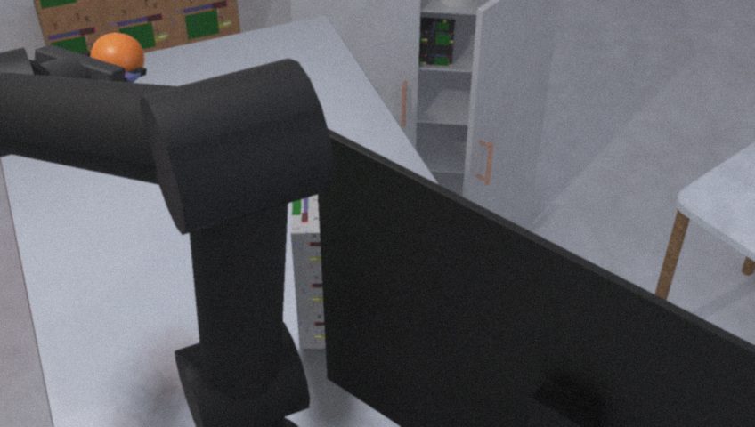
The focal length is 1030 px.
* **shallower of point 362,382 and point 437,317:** Point 437,317
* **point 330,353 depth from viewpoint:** 110.8 cm
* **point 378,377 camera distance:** 107.0 cm
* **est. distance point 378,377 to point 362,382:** 3.4 cm
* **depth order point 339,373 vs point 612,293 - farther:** Point 339,373
